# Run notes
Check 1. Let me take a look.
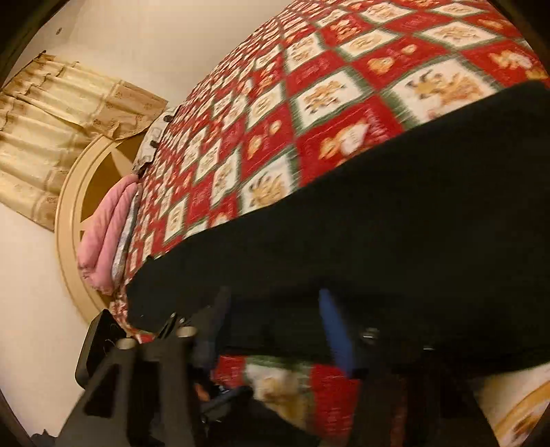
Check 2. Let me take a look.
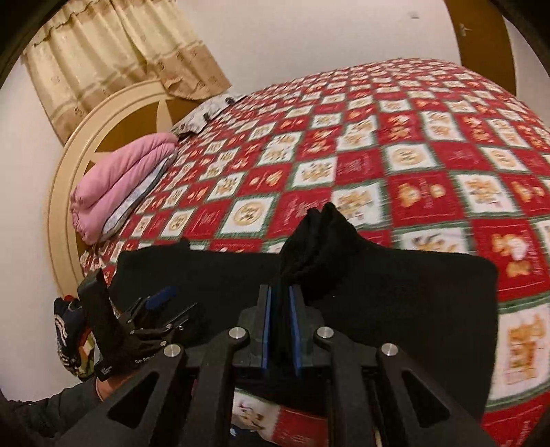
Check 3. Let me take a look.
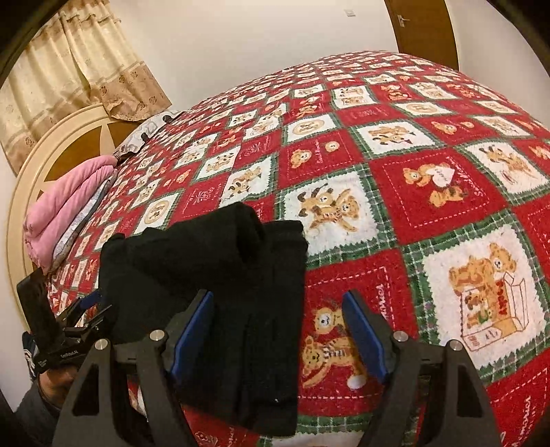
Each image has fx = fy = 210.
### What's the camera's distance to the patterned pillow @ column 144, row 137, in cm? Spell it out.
ninety-six centimetres

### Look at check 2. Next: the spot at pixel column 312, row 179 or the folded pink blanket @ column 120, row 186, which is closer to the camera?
the spot at pixel column 312, row 179

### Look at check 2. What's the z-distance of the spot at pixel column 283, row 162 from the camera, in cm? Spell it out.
forty-two centimetres

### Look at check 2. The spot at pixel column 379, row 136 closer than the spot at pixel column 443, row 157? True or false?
false

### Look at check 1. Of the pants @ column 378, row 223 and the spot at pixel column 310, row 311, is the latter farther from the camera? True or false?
true

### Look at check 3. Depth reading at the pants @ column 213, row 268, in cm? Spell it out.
fourteen centimetres

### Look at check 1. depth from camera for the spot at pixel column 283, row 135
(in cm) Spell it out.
twenty-two centimetres

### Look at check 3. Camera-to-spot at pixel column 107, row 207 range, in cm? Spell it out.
fifty centimetres

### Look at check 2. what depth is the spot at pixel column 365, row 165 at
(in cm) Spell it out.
thirty-one centimetres

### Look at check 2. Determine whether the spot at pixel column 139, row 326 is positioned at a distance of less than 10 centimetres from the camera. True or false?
false

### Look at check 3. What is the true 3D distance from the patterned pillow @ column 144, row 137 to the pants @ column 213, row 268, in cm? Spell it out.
one hundred twenty-six centimetres

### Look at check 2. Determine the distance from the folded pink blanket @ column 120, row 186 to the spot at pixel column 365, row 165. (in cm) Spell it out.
eighty centimetres

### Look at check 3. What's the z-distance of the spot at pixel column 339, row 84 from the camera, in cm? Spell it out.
forty-two centimetres

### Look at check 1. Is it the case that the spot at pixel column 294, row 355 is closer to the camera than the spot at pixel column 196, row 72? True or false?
true

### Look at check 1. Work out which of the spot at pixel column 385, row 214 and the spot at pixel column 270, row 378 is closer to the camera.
the spot at pixel column 385, row 214

